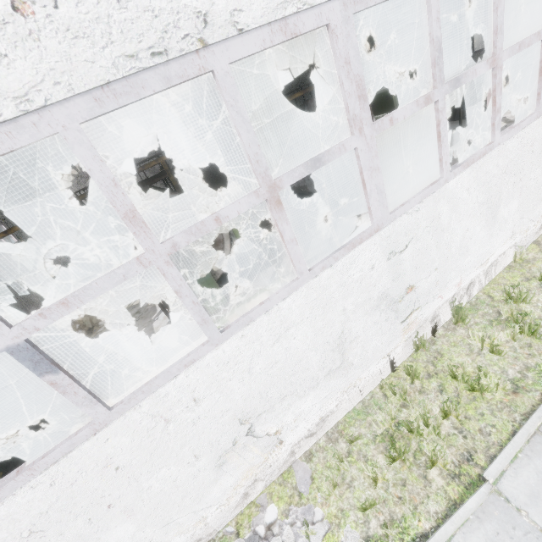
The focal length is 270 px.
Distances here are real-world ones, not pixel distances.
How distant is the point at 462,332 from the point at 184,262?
7844 mm

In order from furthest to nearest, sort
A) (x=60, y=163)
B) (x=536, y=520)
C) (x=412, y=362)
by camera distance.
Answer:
1. (x=60, y=163)
2. (x=412, y=362)
3. (x=536, y=520)

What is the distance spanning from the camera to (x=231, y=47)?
2.28 metres

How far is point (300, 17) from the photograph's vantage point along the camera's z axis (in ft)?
8.10

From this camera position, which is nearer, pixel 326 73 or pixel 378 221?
pixel 378 221

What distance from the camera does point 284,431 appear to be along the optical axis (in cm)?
400

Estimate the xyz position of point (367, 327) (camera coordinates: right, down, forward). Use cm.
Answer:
(149, 87, 419)

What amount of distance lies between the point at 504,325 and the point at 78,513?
645 cm

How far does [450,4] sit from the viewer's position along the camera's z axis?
14867mm

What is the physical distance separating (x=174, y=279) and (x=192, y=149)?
18892 mm

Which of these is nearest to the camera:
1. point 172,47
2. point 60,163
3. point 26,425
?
point 172,47

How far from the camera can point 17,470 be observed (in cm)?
254

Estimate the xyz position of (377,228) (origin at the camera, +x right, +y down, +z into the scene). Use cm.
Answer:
(146, -59, 372)

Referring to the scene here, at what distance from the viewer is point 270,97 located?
20312 millimetres

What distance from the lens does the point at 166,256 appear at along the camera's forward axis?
253 centimetres

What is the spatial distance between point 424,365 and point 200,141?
26.0ft

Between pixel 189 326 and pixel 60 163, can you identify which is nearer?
pixel 189 326

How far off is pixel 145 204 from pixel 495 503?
9360mm

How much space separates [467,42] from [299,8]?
38673mm

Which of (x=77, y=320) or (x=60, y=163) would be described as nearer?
(x=77, y=320)

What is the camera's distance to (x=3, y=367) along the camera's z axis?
6.70m

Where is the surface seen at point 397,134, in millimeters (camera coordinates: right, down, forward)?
(6530, -7054, 13977)

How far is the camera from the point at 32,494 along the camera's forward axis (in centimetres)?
255
